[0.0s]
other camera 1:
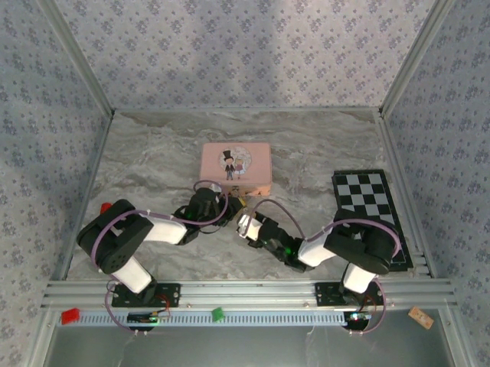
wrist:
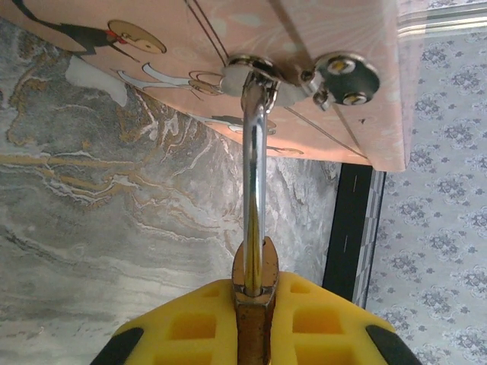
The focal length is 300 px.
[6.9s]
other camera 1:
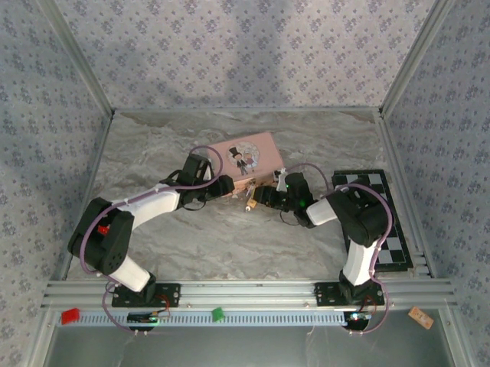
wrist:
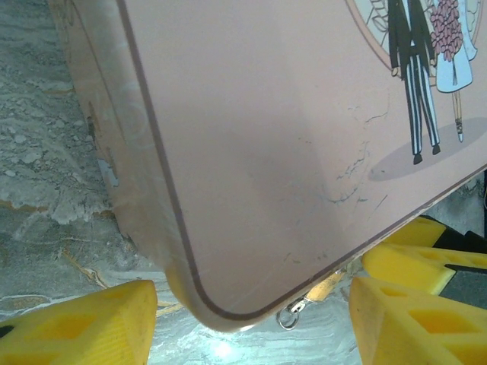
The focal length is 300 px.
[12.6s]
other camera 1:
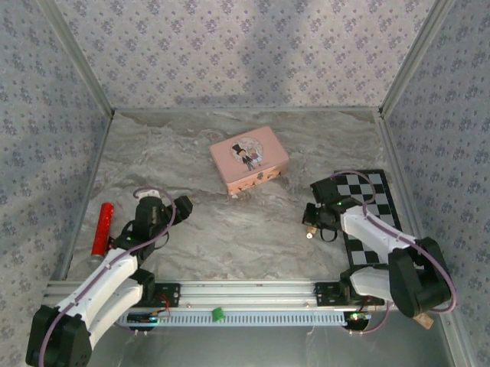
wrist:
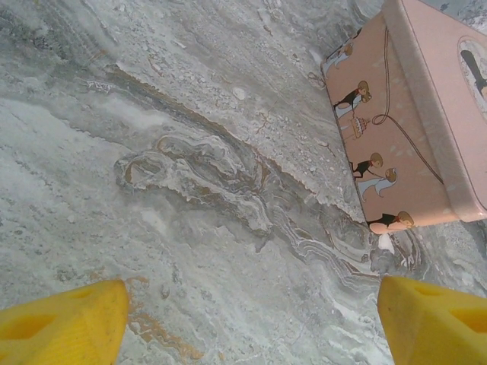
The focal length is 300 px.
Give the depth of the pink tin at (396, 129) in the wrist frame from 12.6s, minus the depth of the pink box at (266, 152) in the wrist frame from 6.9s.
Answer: 15.5cm
